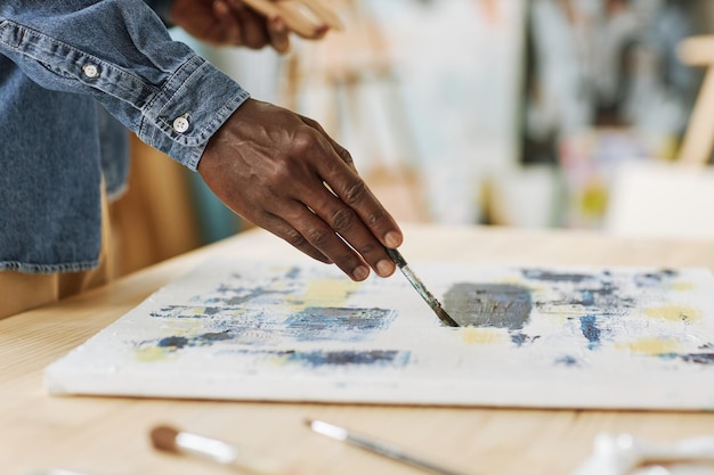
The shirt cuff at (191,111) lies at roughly 99.2 cm from the camera.
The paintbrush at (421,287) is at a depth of 104.8 cm.
